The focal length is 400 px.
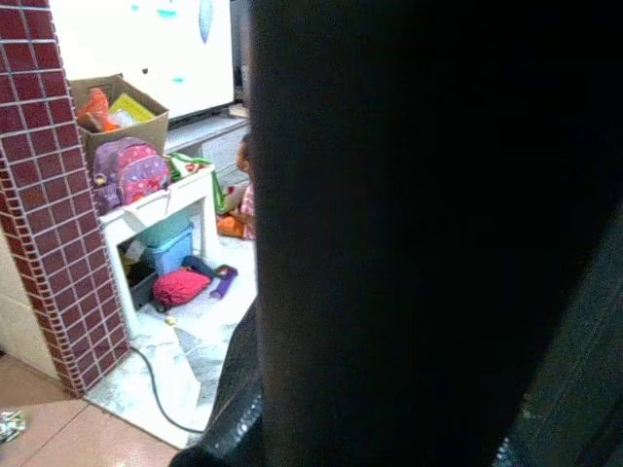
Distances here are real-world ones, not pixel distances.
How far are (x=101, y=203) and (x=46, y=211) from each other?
0.217 m

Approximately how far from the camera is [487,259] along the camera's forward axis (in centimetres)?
5.8

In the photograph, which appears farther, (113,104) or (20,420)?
(113,104)

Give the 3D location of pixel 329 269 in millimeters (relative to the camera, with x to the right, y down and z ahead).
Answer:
(3, 6, 62)

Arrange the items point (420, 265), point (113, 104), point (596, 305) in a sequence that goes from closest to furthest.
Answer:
point (420, 265), point (596, 305), point (113, 104)

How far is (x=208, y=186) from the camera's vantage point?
4.394 ft

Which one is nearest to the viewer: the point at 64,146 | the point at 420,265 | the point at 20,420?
the point at 420,265

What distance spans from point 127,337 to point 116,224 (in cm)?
31.8

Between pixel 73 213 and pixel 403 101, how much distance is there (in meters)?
0.958

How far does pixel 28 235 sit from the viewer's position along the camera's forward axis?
77.4 centimetres

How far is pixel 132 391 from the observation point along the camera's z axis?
1016mm

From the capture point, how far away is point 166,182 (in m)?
1.174

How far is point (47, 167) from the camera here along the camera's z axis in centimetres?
77.7

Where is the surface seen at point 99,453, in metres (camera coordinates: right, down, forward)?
(-0.473, 0.502, 0.884)

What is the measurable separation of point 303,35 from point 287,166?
18mm

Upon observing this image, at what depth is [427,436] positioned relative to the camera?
66mm

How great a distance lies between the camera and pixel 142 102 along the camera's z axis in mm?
1296

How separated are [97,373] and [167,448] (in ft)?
0.939

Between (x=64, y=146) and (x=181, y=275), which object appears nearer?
(x=64, y=146)

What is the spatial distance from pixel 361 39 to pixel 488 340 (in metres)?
0.048

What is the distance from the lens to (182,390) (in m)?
1.029

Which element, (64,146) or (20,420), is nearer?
(64,146)

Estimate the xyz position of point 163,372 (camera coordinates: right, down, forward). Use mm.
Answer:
(-405, 389, 1077)
